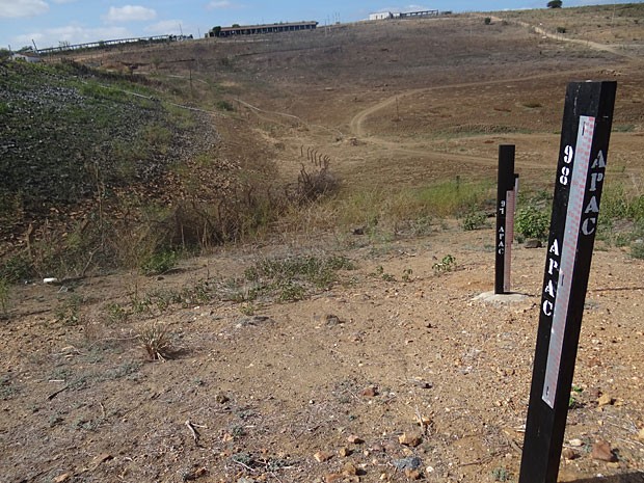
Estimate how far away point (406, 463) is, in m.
2.615
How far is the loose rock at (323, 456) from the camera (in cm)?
271.9
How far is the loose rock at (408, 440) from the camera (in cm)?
277.0
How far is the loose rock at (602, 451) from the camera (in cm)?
250.0
